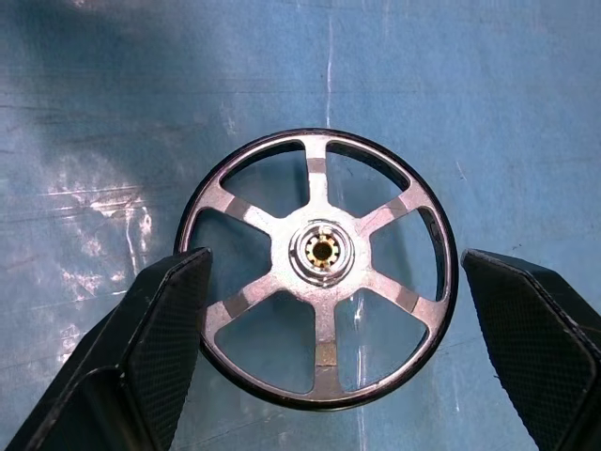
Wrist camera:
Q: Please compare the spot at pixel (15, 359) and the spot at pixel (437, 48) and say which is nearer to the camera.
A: the spot at pixel (15, 359)
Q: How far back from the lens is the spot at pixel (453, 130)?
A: Looks like 0.177 m.
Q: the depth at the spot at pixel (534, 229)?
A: The spot at pixel (534, 229) sits about 0.188 m away.
